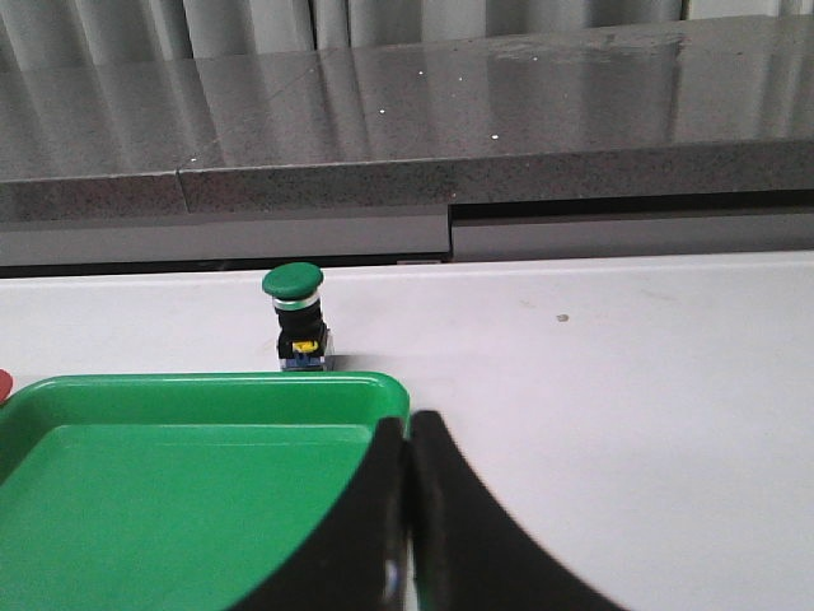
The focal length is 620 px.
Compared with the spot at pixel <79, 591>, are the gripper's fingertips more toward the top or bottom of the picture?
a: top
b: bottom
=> a
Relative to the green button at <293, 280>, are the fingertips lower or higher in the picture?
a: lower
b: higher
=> a
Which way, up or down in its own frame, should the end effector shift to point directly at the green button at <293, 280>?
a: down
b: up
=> a
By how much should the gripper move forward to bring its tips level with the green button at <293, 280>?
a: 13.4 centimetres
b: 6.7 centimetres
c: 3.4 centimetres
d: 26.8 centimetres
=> d
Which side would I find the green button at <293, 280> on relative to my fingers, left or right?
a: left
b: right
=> a
